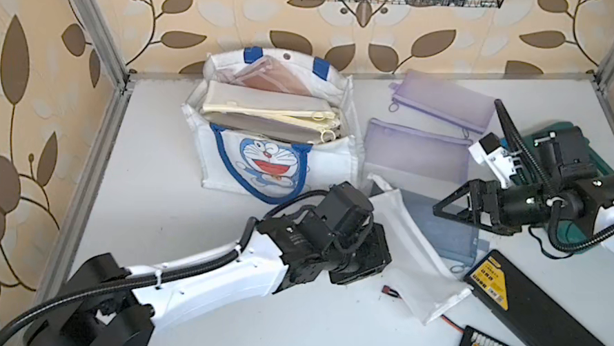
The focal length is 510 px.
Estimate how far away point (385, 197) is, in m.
0.90
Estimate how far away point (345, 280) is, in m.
0.76
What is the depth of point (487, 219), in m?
0.71
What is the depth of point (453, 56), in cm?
122.4
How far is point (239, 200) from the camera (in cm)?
94.8
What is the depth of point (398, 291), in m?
0.80
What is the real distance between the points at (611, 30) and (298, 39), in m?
0.72
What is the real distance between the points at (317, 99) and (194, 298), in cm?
53.9
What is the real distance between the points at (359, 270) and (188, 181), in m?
0.47
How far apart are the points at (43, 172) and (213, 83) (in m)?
0.37
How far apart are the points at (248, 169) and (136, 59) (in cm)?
48.7
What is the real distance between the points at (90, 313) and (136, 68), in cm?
88.1
